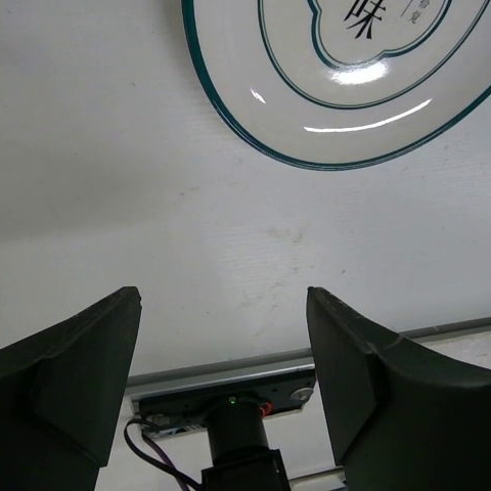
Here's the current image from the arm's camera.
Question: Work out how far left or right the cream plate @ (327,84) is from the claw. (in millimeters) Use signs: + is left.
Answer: -54

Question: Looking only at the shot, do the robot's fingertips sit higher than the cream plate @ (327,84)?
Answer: no

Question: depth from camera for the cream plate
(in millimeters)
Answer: 207

